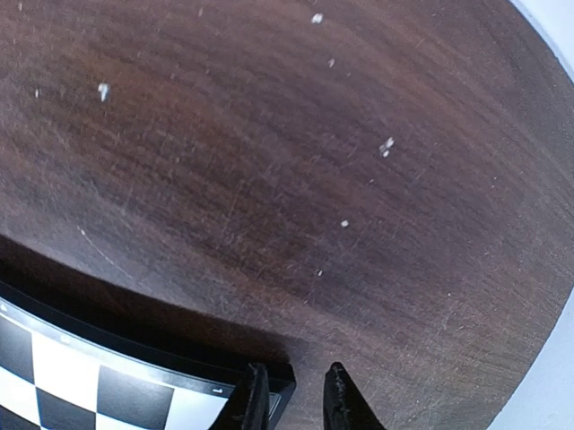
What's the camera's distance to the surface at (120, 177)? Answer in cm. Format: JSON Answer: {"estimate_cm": 9.9}
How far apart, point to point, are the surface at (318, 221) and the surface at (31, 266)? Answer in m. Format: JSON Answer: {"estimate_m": 0.125}
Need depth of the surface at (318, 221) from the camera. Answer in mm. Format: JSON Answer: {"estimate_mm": 117}
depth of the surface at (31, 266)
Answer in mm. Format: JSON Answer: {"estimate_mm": 96}
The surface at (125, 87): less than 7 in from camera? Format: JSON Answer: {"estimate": true}
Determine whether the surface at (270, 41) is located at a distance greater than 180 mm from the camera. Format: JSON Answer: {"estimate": false}
